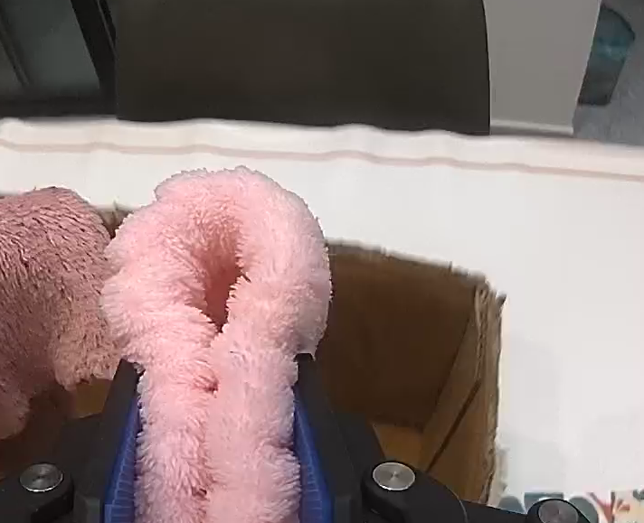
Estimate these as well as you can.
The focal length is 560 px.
the spot at (355, 257) vs the spot at (529, 104) closest ... spot at (355, 257)
viewer distance to the spot at (387, 383) (millimetres) ... 266
the spot at (516, 108) farther than the spot at (552, 154) by (millimetres) ... 964
the spot at (482, 199) distance to camera (millimetres) ... 423
